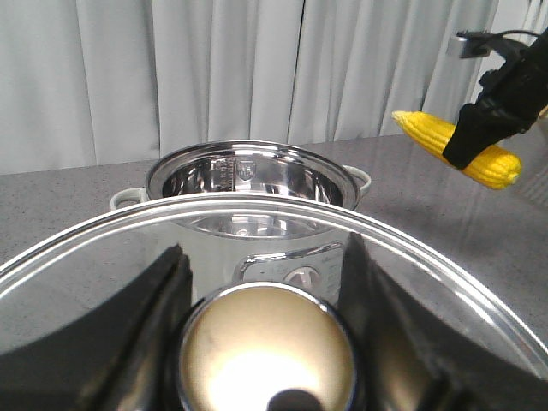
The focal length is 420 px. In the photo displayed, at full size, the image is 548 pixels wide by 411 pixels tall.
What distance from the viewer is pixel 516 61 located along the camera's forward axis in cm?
42.9

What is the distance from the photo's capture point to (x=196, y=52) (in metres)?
0.770

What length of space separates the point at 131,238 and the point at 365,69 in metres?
0.856

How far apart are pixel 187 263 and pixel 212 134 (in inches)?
29.63

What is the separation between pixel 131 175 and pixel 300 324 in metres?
0.705

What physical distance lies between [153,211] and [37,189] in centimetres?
59.5

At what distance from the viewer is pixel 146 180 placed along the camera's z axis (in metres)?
0.439

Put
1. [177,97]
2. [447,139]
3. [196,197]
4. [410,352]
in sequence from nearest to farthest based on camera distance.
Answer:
[410,352], [196,197], [447,139], [177,97]

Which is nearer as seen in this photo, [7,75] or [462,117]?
[462,117]

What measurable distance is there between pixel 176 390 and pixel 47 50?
71.2 cm

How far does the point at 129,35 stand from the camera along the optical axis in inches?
27.75

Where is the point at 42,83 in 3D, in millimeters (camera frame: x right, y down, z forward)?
(-374, -166, 682)

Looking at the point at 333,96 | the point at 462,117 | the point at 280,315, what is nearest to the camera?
the point at 280,315

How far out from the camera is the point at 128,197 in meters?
0.450

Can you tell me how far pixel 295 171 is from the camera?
1.827 feet

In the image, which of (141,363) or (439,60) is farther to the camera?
(439,60)

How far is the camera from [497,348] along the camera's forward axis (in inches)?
6.25

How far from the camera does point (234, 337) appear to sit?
0.321 ft

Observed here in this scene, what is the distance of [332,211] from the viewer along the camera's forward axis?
7.71 inches

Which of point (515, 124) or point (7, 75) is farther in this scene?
point (7, 75)

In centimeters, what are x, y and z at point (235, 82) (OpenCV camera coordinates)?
(-7.8, -20.5, 83.1)

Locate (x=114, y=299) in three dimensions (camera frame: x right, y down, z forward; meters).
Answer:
(-0.034, 0.024, 0.089)

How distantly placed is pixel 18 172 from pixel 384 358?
2.602 ft
